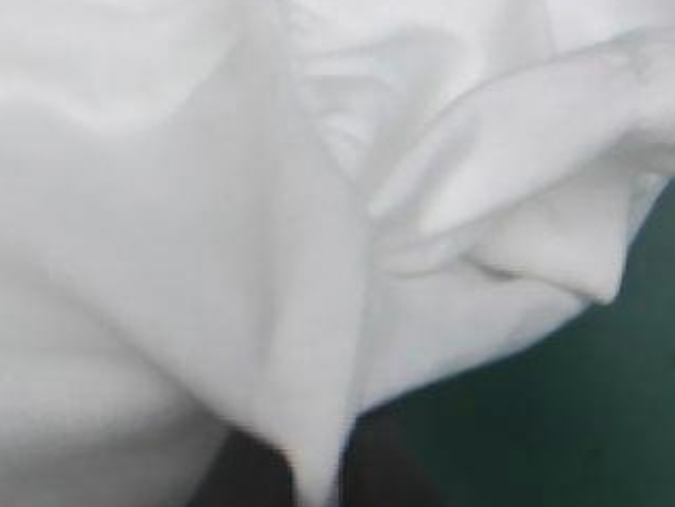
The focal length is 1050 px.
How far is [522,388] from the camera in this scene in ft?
0.86

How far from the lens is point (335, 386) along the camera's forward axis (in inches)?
4.52

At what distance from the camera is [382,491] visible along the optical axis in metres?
0.10

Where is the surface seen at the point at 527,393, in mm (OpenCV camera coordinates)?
(46, 34, 263)

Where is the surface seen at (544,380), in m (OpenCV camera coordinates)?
(0.050, 0.031, 0.262)

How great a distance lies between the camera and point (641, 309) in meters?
0.26

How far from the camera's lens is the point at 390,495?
0.315ft

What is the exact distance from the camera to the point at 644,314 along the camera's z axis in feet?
0.85

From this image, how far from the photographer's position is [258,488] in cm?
9.6

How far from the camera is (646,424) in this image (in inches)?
10.12

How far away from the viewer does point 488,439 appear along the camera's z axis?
0.26 meters
